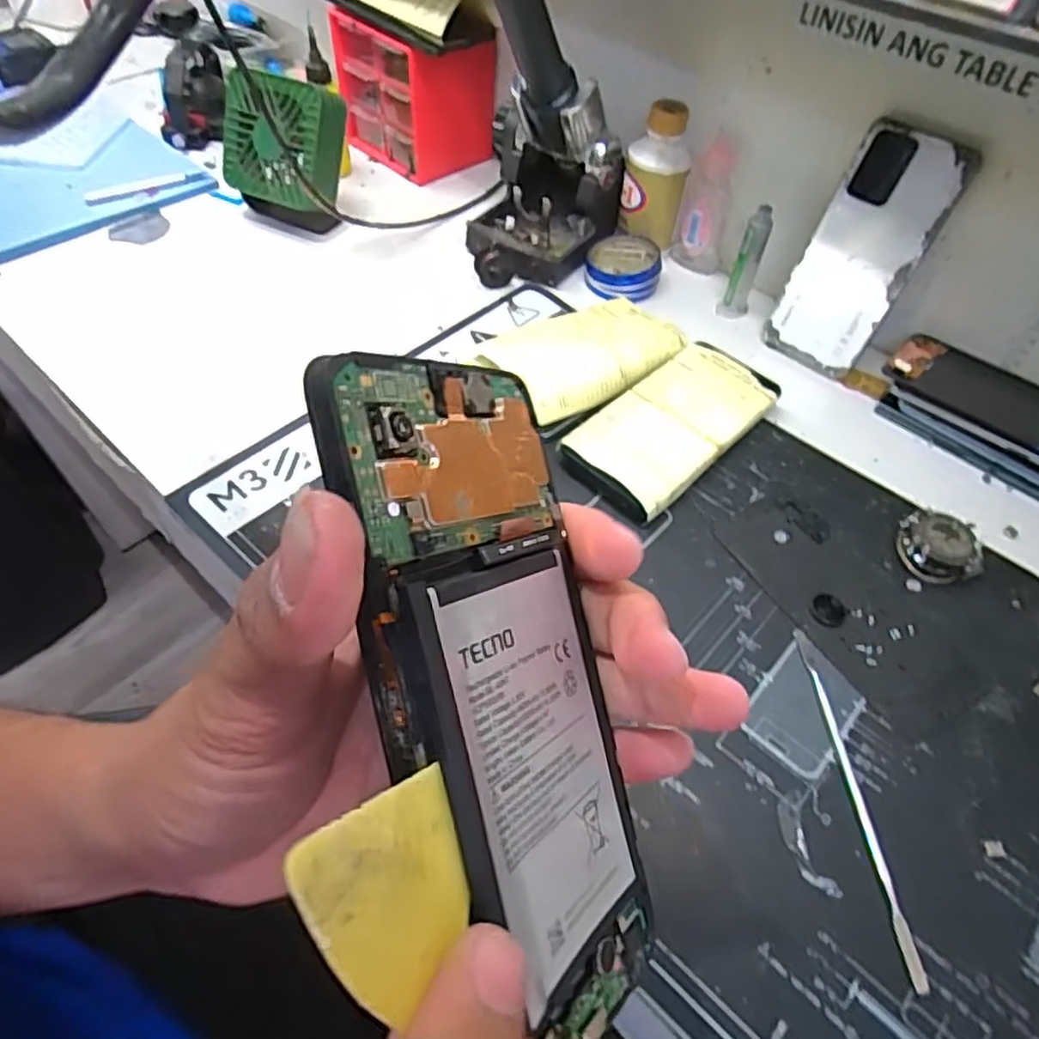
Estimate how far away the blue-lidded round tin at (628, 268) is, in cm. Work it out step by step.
Endpoints: (584, 268), (662, 268)
Physical size ≈ 6.7 cm
Apparent size = 662 - 584 = 78 px
Focal length ≈ 680 px
Distance = focal length × physical size / apparent size = 680 × 6.7 / 78 = 58.4 cm
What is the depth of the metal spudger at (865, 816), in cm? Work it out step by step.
Endpoints: (796, 634), (925, 996)
Physical size ≈ 18.8 cm
Apparent size = √((925 - 796)² + (996 - 634)²) = 384 px
Distance = focal length × physical size / apparent size = 680 × 18.8 / 384 = 33.3 cm
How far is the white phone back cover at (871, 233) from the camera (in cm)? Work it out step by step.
Endpoints: (933, 134), (803, 363)
Physical size ≈ 19.0 cm
Apparent size = √((933 - 803)² + (363 - 134)²) = 263 px
Distance = focal length × physical size / apparent size = 680 × 19.0 / 263 = 49.1 cm
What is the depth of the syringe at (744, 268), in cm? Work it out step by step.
Endpoints: (769, 205), (728, 318)
Physical size ≈ 9.6 cm
Apparent size = √((769 - 728)² + (318 - 205)²) = 120 px
Distance = focal length × physical size / apparent size = 680 × 9.6 / 120 = 54.4 cm
